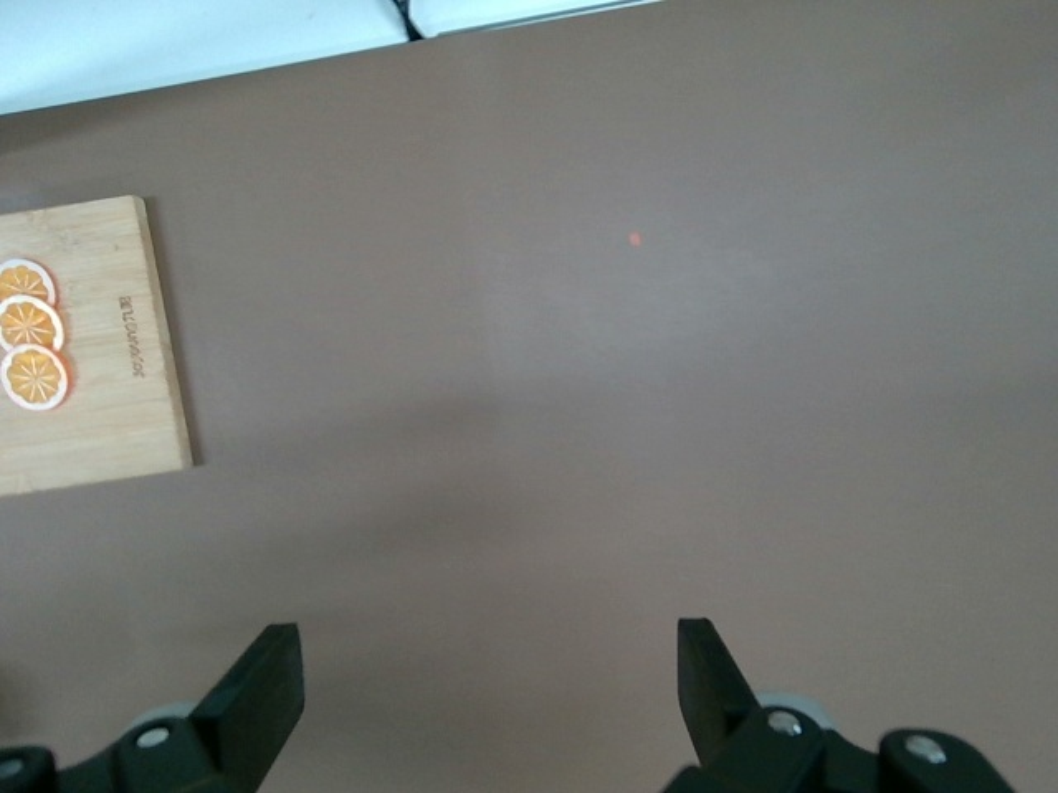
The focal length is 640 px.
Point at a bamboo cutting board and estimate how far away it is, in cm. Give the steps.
Pixel: (119, 428)
Edges: (56, 208), (96, 481)
Size in pixels = sqrt((96 - 56)^2 + (481 - 208)^2) = 276 px
True size ≈ 24.1 cm
Distance = focal length * true size / size in pixels = 640 * 24.1 / 276 = 55.9 cm
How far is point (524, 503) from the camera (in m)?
0.572
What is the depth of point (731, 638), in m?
0.577
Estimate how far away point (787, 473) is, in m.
0.564
